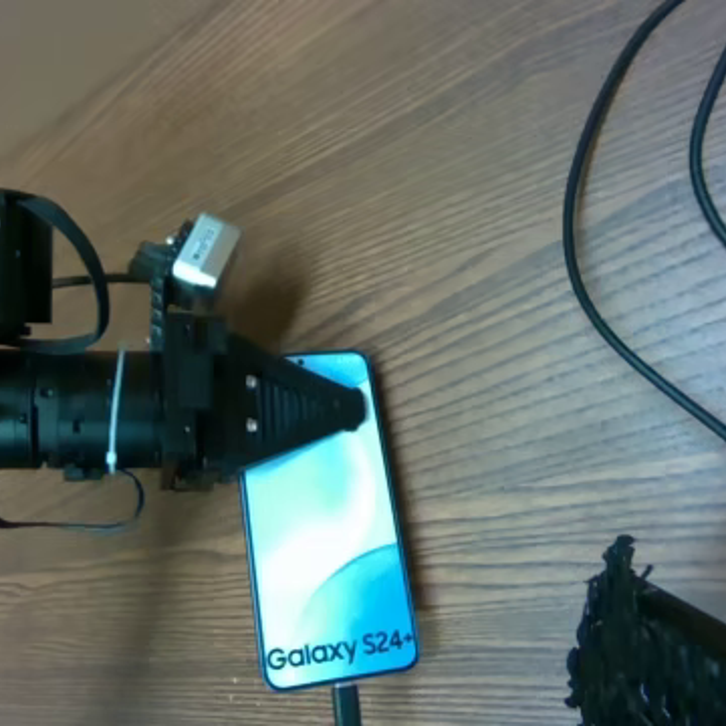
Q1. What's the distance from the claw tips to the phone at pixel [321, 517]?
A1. 22.6 centimeters

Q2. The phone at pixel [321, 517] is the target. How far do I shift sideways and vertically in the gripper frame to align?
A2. right by 2.2 centimeters / down by 12.9 centimeters

